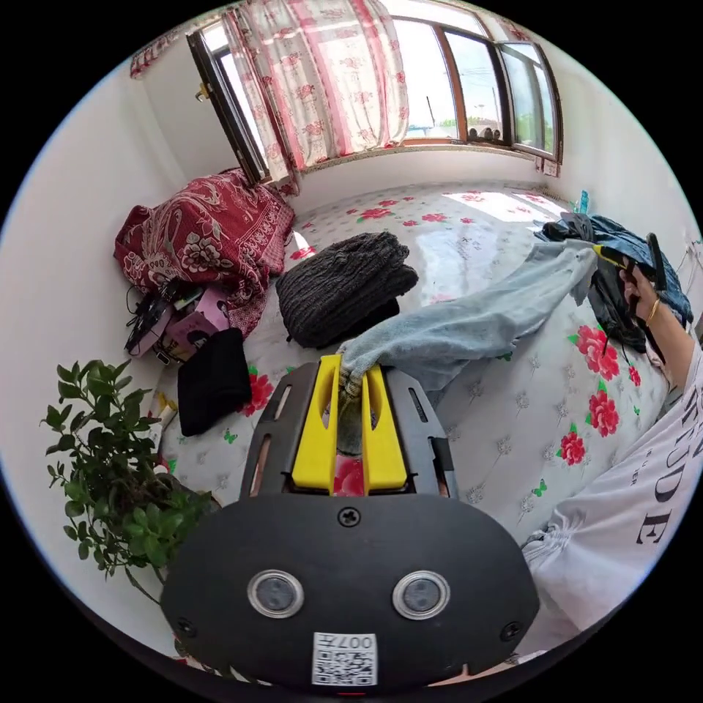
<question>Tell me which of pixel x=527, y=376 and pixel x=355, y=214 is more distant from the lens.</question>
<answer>Pixel x=355, y=214</answer>
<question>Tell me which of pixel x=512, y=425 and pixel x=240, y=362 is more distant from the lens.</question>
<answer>Pixel x=240, y=362</answer>
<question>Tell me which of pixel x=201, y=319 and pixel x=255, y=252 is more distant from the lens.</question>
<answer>Pixel x=255, y=252</answer>
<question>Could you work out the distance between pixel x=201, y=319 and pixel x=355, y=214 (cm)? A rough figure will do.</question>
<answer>113 centimeters</answer>
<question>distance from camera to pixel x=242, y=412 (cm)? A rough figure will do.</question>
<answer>54 centimeters</answer>
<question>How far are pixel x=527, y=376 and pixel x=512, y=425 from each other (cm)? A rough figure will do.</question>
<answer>14 centimeters</answer>
